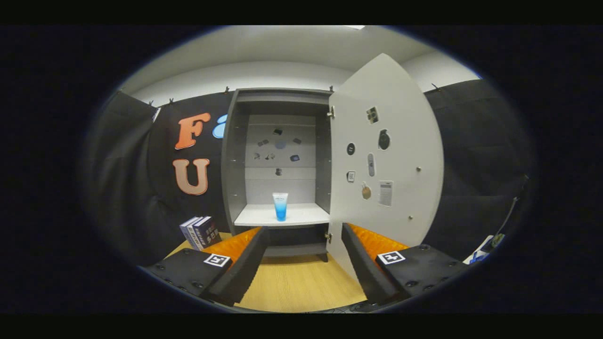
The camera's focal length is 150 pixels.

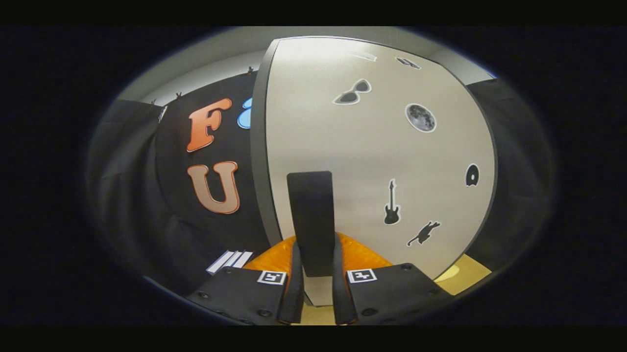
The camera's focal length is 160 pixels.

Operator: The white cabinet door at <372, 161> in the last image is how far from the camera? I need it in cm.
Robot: 14.2 cm
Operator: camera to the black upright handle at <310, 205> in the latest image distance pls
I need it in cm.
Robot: 10.7 cm
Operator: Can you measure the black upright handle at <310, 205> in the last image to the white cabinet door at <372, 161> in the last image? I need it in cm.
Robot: 7.8 cm
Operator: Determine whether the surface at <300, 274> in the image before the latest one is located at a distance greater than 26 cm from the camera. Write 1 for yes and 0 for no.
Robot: 1
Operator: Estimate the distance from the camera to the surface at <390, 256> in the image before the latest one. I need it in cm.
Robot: 7.5 cm
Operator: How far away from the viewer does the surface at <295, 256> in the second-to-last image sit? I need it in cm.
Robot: 62.6 cm
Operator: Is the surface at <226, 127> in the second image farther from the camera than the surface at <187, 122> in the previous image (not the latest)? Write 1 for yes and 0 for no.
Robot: 0
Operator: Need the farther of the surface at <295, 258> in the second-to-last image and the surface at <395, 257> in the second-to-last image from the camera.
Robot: the surface at <295, 258> in the second-to-last image
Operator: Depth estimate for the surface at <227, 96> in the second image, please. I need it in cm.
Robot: 69.0 cm
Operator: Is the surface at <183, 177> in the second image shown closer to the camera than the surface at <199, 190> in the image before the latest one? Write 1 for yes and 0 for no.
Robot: 1
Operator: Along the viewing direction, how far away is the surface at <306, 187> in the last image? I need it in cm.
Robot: 10.5 cm
